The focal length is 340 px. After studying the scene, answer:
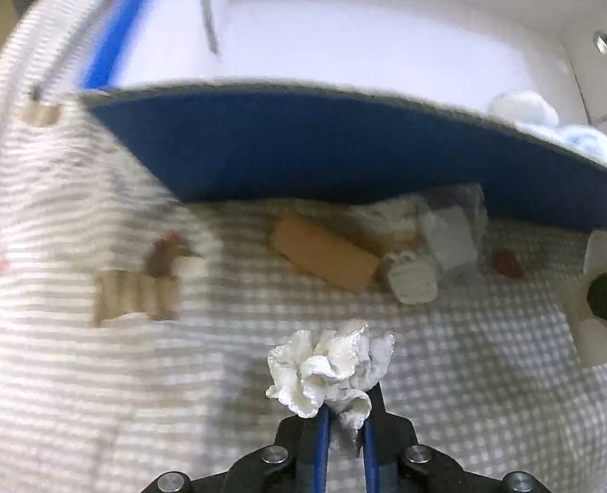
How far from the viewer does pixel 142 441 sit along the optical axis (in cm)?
11.5

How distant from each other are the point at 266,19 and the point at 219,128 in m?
0.18

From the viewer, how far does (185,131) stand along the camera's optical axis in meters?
0.10

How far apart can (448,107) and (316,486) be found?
100 millimetres

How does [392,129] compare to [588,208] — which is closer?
[392,129]

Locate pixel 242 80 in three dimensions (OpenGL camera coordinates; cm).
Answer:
(-1.5, 4.0, -7.4)

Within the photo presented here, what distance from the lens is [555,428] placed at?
0.387 ft

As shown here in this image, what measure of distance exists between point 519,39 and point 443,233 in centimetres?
24.9

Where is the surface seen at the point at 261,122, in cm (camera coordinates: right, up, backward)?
(-1.3, 3.7, -9.4)

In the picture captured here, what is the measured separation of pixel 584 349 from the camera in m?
0.11

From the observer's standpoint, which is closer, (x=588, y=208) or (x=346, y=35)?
(x=588, y=208)

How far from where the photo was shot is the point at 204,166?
13.2cm

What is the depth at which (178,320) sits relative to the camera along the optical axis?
5.55 inches

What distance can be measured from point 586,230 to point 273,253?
0.22 meters

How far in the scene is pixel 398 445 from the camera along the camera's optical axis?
7.5 cm

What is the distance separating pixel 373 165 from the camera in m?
0.12

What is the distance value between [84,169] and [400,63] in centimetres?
22.5

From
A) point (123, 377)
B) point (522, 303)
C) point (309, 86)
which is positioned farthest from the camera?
point (522, 303)

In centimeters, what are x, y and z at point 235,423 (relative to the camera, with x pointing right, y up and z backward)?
(-2.9, -6.9, -11.9)

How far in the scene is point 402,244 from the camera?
153 millimetres

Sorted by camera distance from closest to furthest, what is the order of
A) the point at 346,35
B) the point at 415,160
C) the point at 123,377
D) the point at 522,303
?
the point at 415,160 → the point at 123,377 → the point at 522,303 → the point at 346,35

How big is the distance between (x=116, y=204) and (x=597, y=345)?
0.25 metres
